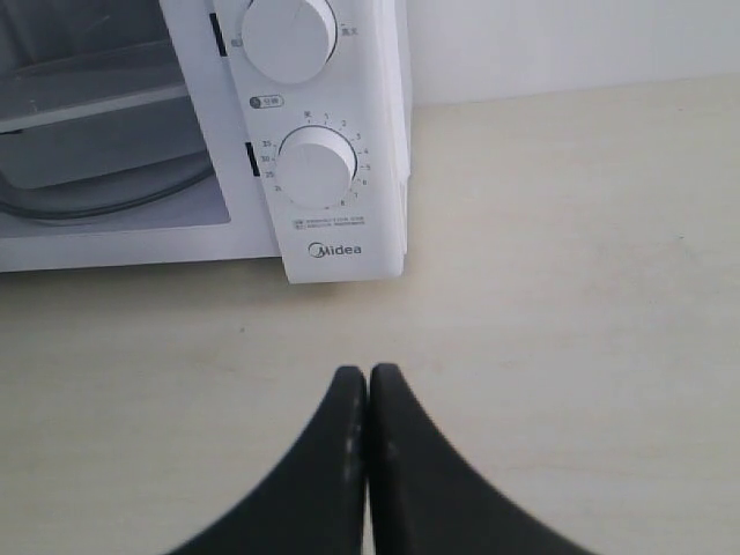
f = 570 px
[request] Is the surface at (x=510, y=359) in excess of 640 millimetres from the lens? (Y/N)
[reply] N
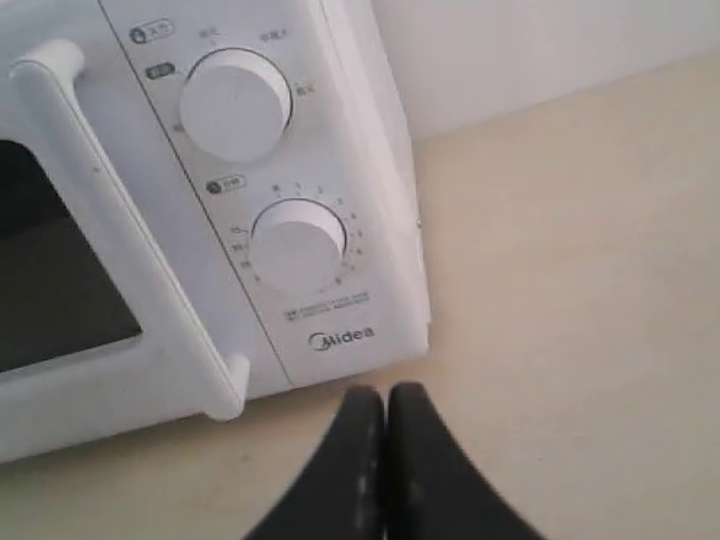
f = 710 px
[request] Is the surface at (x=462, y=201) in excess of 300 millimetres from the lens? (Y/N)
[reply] Y
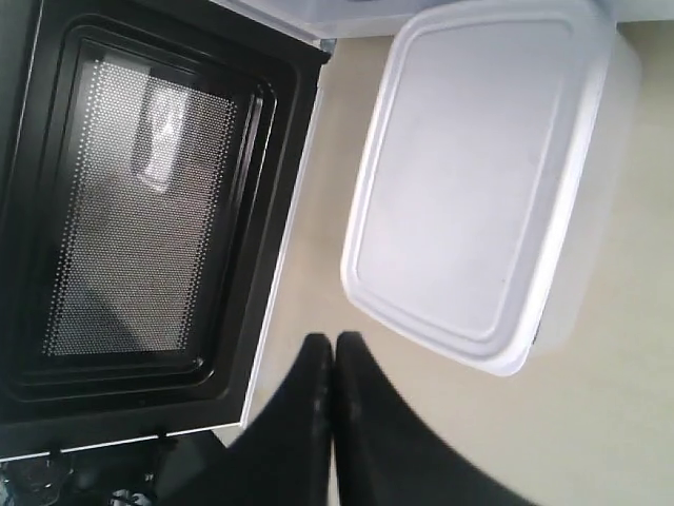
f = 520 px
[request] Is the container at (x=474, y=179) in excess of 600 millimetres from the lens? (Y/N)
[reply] N
